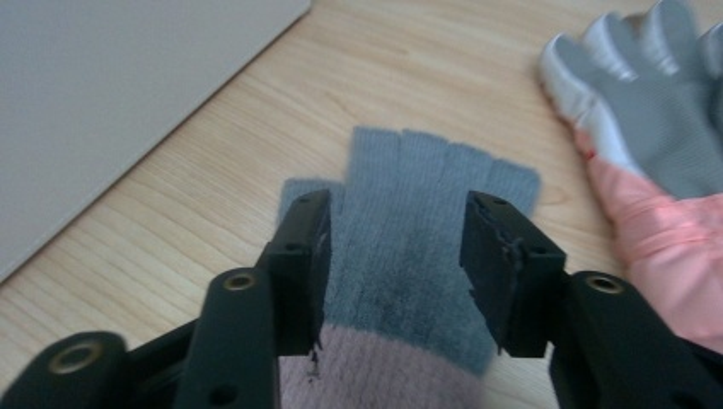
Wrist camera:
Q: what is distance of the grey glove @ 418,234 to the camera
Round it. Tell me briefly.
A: Somewhere near 16 centimeters.
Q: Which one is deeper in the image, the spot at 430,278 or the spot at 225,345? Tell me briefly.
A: Looks like the spot at 430,278.
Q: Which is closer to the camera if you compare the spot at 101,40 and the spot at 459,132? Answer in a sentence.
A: The spot at 101,40 sits closer.
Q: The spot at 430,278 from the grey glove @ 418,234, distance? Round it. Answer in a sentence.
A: My estimate is 2 centimeters.
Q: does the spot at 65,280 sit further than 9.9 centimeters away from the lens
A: Yes.
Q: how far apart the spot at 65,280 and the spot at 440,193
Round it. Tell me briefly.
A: Looks like 17 centimeters.
